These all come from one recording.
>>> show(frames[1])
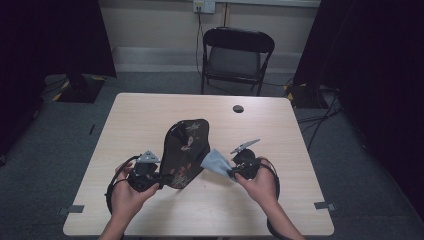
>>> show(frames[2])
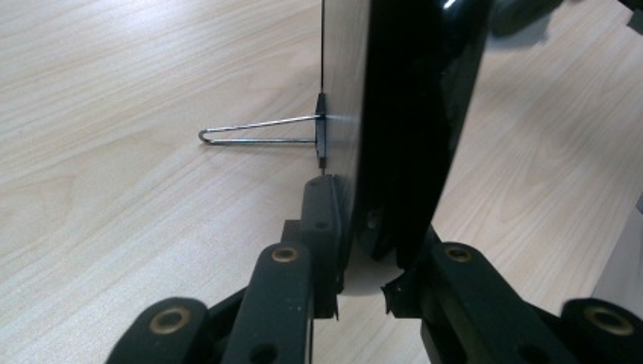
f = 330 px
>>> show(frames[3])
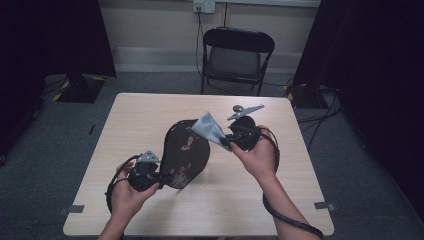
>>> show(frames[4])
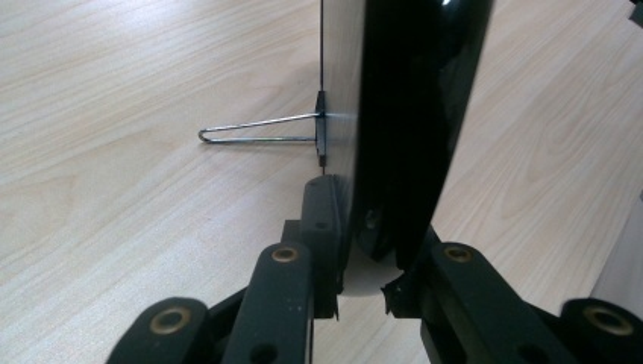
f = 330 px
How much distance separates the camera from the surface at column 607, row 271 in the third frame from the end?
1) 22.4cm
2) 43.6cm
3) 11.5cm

1)

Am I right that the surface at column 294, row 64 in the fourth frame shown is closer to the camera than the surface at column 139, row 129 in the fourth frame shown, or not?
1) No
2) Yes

1)

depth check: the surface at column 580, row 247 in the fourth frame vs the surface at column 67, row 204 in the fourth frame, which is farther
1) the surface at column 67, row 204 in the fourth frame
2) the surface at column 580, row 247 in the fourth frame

2)

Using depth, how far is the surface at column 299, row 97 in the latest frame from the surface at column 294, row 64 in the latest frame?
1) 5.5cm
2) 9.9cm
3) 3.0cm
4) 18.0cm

3)

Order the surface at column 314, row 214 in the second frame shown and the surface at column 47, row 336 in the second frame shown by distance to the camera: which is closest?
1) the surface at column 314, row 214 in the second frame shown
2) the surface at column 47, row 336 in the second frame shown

1)

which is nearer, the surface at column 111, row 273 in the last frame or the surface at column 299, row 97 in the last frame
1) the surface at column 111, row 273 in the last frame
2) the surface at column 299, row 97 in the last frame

1)

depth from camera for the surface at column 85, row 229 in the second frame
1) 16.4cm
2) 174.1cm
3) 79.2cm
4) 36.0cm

1)

